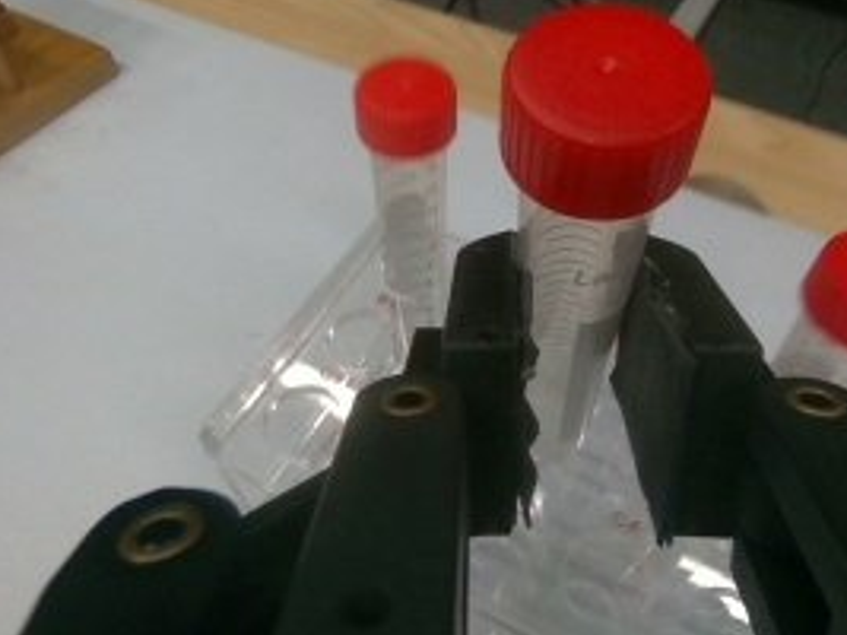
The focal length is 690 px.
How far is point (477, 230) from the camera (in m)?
0.284
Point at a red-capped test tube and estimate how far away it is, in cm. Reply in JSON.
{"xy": [404, 87], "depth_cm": 13.7}
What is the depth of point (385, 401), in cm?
7.1
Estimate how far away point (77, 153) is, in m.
0.301
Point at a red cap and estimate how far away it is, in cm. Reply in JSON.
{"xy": [604, 96], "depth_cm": 5.4}
